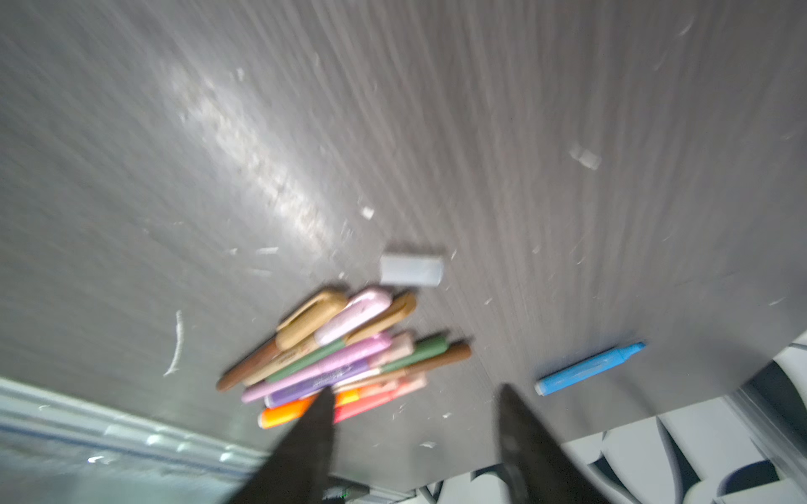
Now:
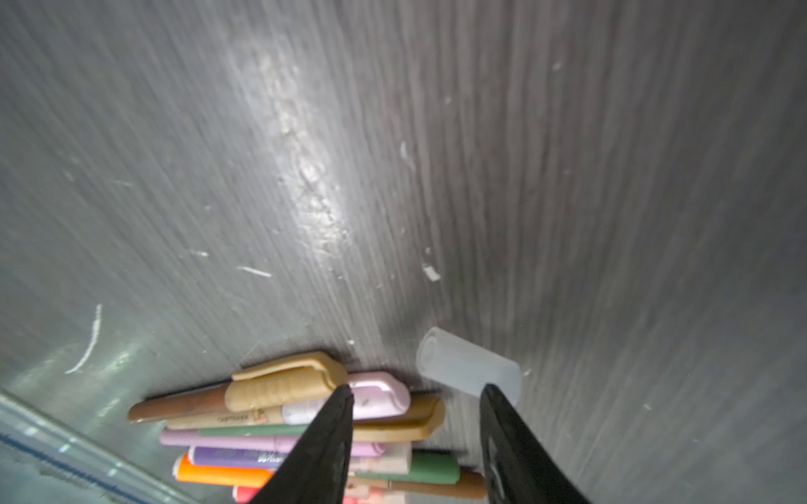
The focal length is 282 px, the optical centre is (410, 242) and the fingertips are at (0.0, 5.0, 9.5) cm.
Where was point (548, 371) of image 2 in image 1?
[465, 249]
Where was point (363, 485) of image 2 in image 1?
[392, 379]
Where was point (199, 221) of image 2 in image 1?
[226, 231]
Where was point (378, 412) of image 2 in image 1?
[372, 312]
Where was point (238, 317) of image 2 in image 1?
[267, 285]
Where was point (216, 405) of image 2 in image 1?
[272, 351]
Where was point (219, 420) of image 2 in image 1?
[278, 363]
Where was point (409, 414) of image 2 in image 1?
[392, 307]
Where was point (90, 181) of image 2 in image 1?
[159, 229]
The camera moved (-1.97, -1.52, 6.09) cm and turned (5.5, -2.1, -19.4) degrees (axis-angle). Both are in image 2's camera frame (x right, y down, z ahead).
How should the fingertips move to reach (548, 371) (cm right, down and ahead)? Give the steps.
Same point in image 1: (465, 249)
Lens distortion: small
Without the rotation = (465, 249) rotated by (-5.5, 2.1, 19.4) degrees = (466, 296)
Shift in x = 466 - 548 = -82 px
Pixels from centre = 466 - 410 = 56 px
Depth = (focal length · move right - pixels from centre · move ahead) / shift = (282 · (-1.97) - 56 · 6.09) / (-82) = (-555.54 - 341.04) / (-82) = -896.58 / (-82) = 10.9 cm
Right of the camera ≈ 5.3 cm
Down from the camera ≈ 4.7 cm
Offset = (right, down, depth) - fingertips = (5.3, 4.7, 10.9) - (0.0, 5.0, 9.5) = (5.3, -0.3, 1.4) cm
Between the fingers? no
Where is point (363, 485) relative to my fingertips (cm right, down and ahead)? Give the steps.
Same point in image 1: (392, 379)
Lens distortion: small
Without the rotation = (392, 379) rotated by (-5.5, 2.1, 19.4) degrees = (350, 400)
Shift in y = 400 - 485 = -85 px
Pixels from centre = 400 - 242 = 158 px
Depth = (focal length · move down - pixels from centre · move ahead) / shift = (282 · (-1.52) - 158 · 6.09) / (-85) = (-428.64 - 962.22) / (-85) = -1390.86 / (-85) = 16.4 cm
Right of the camera ≈ -2.8 cm
Down from the camera ≈ 13.3 cm
Offset = (right, down, depth) - fingertips = (-2.8, 13.3, 16.4) - (0.0, 5.0, 9.5) = (-2.8, 8.3, 6.9) cm
Between the fingers? no
